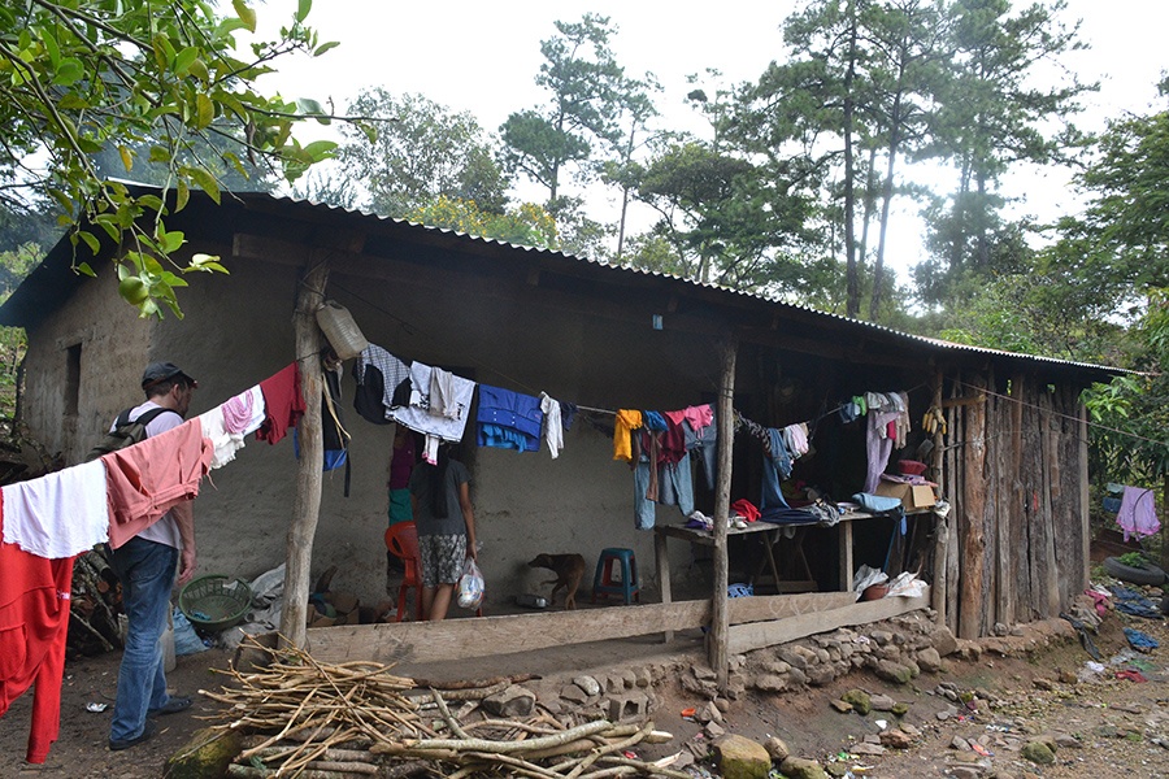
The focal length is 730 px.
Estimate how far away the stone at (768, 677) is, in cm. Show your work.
Opposite edges: (752, 680), (787, 680)
Physical span ≈ 29.3 cm
Span in the image = 787 - 752 = 35 px
Depth = focal length · physical span / span in the image = 730 · 29.3 / 35 = 611.1 cm
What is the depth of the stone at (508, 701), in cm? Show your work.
Opposite edges: (480, 702), (536, 700)
Physical span ≈ 35.4 cm
Span in the image = √((536 - 480)² + (702 - 700)²) = 56 px
Depth = focal length · physical span / span in the image = 730 · 35.4 / 56 = 461.5 cm
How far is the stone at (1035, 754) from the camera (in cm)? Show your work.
Opposite edges: (1021, 748), (1055, 759)
Physical span ≈ 29.3 cm
Span in the image = √((1055 - 1021)² + (759 - 748)²) = 36 px
Depth = focal length · physical span / span in the image = 730 · 29.3 / 36 = 594.1 cm
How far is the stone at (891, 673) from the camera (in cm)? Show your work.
Opposite edges: (874, 667), (912, 677)
Physical span ≈ 39.0 cm
Span in the image = √((912 - 874)² + (677 - 667)²) = 39 px
Depth = focal length · physical span / span in the image = 730 · 39.0 / 39 = 730.0 cm
